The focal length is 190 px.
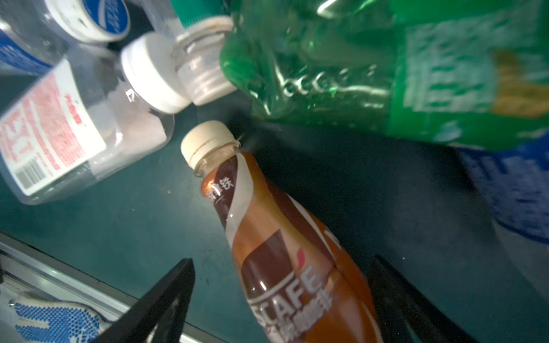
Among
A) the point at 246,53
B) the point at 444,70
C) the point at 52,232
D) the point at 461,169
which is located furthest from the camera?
the point at 52,232

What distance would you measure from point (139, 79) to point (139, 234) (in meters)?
0.14

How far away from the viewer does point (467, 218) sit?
11.0 cm

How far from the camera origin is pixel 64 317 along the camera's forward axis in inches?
8.86

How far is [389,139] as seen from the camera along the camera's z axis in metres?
0.11

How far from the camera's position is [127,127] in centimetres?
11.7

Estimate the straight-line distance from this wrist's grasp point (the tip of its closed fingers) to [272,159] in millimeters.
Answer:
64

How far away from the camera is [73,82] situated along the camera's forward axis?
0.353 feet

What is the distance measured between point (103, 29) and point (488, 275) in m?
0.25

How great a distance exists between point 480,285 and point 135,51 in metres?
0.23

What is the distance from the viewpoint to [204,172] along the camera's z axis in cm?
10.6

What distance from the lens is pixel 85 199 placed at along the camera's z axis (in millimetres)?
192

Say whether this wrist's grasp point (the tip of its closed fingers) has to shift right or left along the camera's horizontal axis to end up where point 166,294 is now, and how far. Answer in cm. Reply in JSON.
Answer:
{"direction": "left", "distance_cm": 4.1}

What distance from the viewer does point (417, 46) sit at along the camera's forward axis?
1.98 inches

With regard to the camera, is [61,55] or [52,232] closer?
[61,55]

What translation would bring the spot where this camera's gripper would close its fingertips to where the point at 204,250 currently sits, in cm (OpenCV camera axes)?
(-6.1, 2.3, 7.0)

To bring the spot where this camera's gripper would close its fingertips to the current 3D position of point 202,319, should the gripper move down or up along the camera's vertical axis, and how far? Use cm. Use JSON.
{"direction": "down", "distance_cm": 9.0}

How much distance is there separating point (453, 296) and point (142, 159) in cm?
24.2

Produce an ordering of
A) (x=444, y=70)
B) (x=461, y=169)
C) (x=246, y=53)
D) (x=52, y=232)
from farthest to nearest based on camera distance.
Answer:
(x=52, y=232)
(x=461, y=169)
(x=246, y=53)
(x=444, y=70)

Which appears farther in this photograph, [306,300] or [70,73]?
[70,73]

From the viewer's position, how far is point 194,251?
167mm

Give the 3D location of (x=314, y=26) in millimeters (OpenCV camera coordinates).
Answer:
(12, -41, 64)

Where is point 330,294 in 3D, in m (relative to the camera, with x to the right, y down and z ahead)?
(0.021, 0.051, 0.077)

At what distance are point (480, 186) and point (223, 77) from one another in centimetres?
12.8

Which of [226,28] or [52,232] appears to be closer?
[226,28]

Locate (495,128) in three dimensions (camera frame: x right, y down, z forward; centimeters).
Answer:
(5.5, -0.7, 4.9)

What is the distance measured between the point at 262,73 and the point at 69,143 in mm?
129
